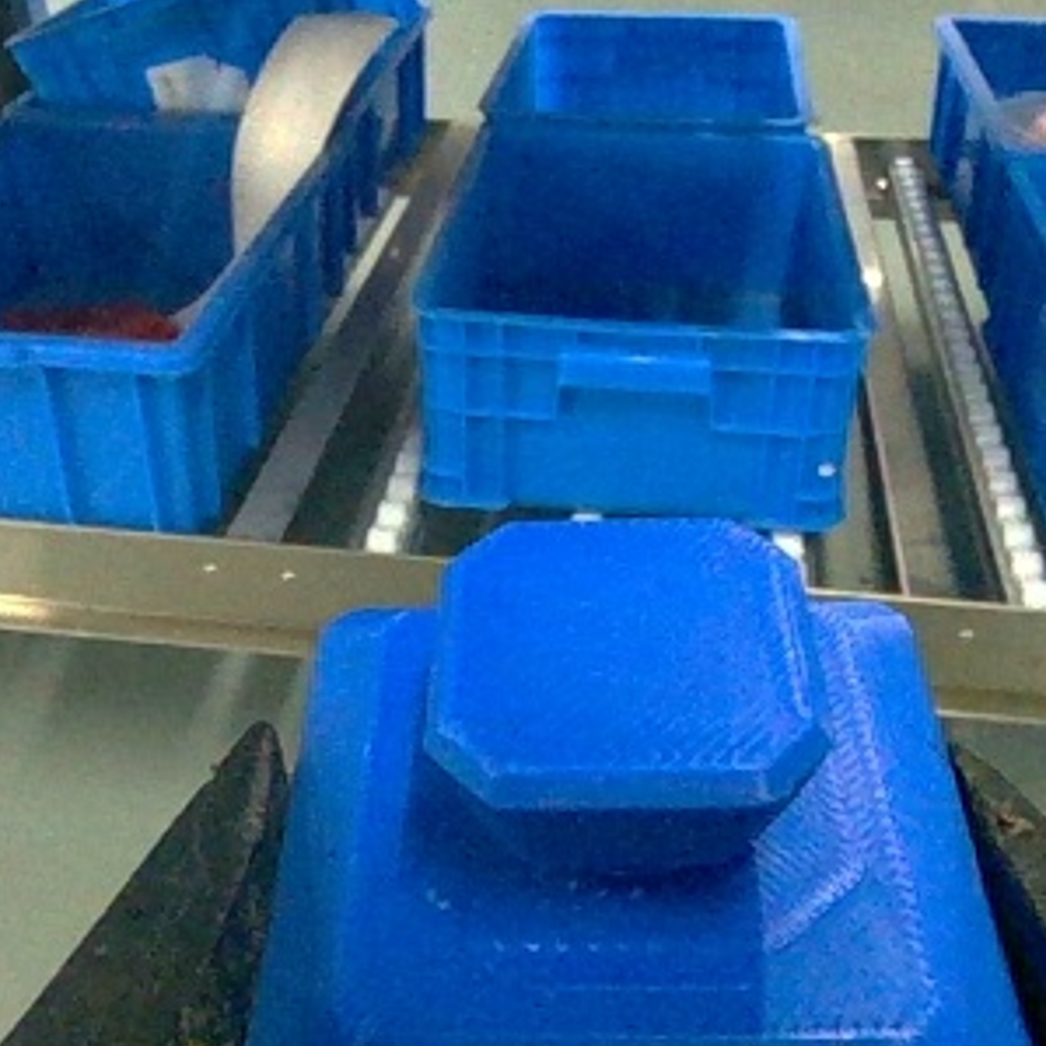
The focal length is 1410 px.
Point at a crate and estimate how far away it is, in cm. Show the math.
Position in the image: (669, 390)
Opposite edges: (416, 315), (867, 333)
Span in the image = sqrt((867 - 416)^2 + (333 - 315)^2) = 451 px
Physical span: about 31.2 cm
Distance from the camera = focal length * physical span / span in the image = 1410 * 31.2 / 451 = 97.5 cm
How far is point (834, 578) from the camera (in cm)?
102.1
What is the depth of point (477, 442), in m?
1.053
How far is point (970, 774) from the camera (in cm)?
8.9
